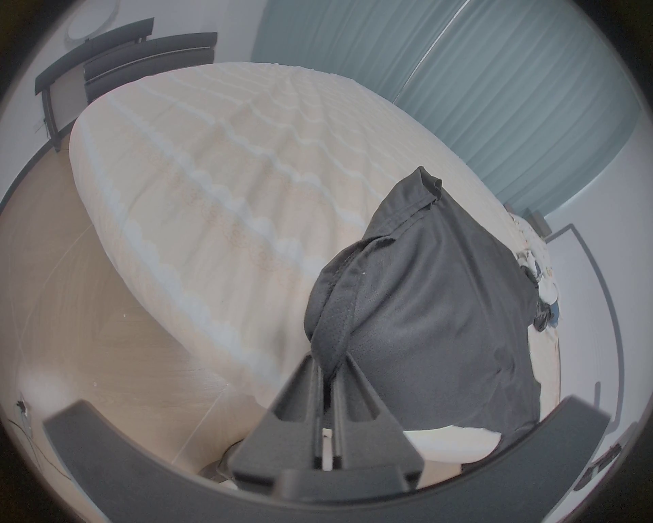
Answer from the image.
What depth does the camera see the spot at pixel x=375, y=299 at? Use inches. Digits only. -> 5.2
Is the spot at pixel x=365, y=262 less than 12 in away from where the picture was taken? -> Yes.
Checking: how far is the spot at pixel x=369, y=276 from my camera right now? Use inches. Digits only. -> 5.5
